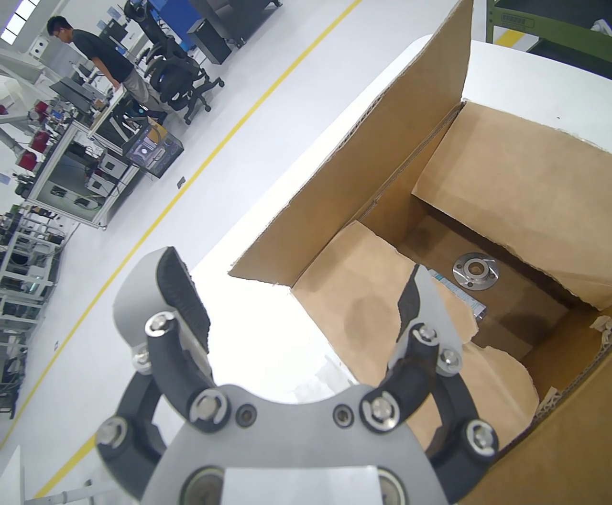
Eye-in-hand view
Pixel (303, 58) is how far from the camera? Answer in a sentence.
The camera is separated from pixel (303, 58) by 186.8 centimeters.

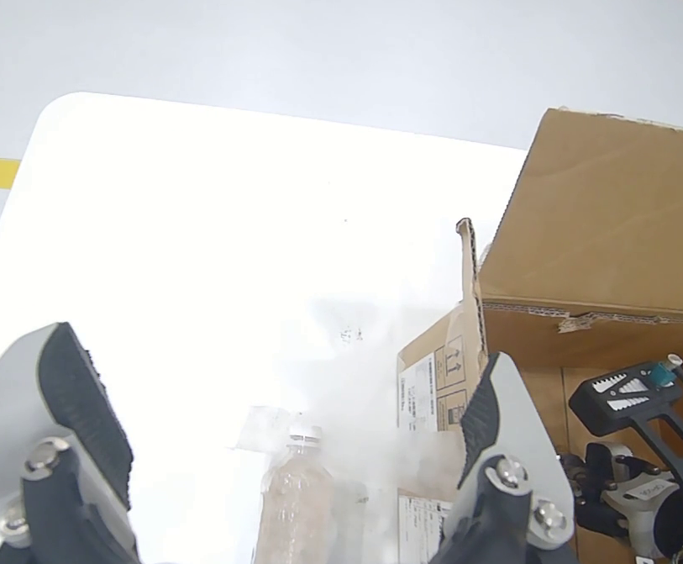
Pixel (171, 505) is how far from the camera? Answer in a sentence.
The camera is separated from pixel (171, 505) by 33.4 centimeters.

